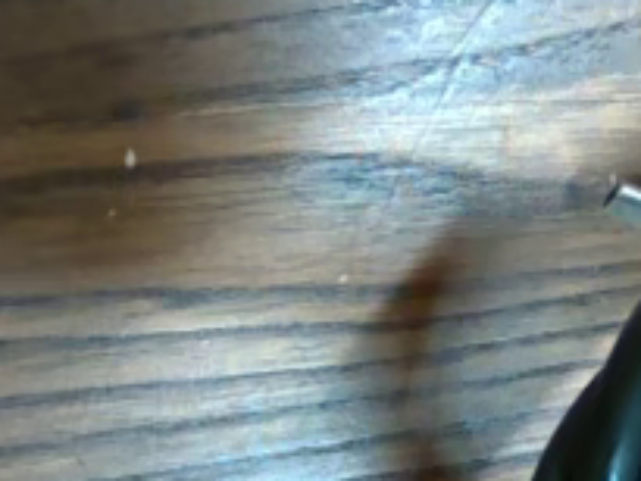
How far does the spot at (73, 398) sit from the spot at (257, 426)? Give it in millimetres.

20 millimetres.

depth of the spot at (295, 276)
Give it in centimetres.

12.1 centimetres.

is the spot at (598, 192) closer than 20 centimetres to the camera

Yep.

